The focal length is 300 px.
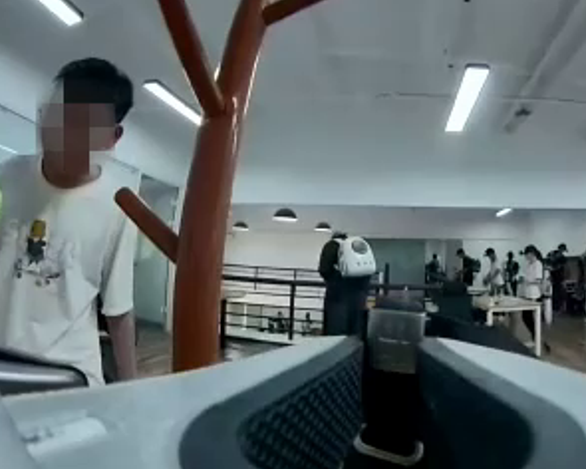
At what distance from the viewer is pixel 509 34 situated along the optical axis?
205.4 cm

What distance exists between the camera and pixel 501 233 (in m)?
4.15

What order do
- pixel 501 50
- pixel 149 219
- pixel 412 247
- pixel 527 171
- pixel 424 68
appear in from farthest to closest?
1. pixel 412 247
2. pixel 527 171
3. pixel 424 68
4. pixel 501 50
5. pixel 149 219

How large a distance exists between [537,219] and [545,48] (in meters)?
3.00

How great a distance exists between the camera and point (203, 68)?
192 millimetres

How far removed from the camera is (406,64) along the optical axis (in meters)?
3.00

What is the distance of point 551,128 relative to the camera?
10.569 feet

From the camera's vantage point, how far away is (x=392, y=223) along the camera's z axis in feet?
15.72

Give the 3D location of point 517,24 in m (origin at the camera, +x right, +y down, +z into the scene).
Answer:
(2.035, -2.034, 1.895)

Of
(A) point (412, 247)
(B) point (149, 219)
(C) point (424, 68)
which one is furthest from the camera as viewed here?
(A) point (412, 247)

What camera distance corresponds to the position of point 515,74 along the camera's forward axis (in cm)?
256.0

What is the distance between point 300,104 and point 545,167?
4.00m

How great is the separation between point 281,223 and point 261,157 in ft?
3.94

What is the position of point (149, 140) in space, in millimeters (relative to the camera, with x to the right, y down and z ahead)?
(-2081, -1258, 4241)

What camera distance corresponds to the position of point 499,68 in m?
2.56

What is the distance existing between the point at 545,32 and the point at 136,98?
5139 mm

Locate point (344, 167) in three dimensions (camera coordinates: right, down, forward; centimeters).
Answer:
(76.2, -101.4, 450.3)

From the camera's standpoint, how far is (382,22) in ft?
8.09

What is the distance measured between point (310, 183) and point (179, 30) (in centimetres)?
457.6

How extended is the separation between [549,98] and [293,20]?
332.4cm

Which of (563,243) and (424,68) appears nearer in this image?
(424,68)

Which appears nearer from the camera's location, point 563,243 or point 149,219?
point 149,219

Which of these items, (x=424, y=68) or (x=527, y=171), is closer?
(x=424, y=68)
